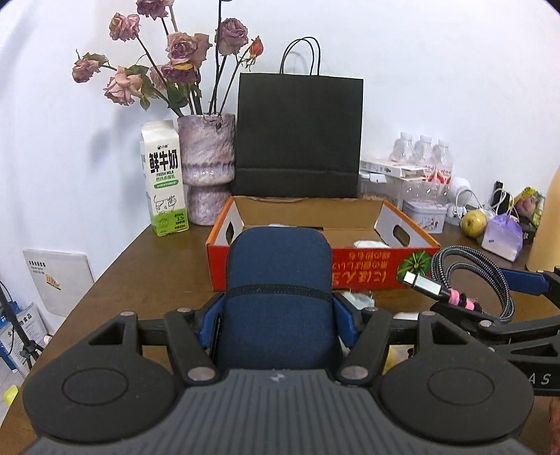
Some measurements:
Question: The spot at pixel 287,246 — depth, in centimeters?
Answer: about 16.0 cm

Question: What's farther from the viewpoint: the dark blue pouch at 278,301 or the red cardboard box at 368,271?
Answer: the red cardboard box

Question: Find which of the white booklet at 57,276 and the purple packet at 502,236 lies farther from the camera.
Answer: the white booklet

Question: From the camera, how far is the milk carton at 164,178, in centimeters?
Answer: about 47.3 cm

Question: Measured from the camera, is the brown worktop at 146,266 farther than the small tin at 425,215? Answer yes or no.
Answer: no

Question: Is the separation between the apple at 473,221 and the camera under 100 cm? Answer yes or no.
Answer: yes

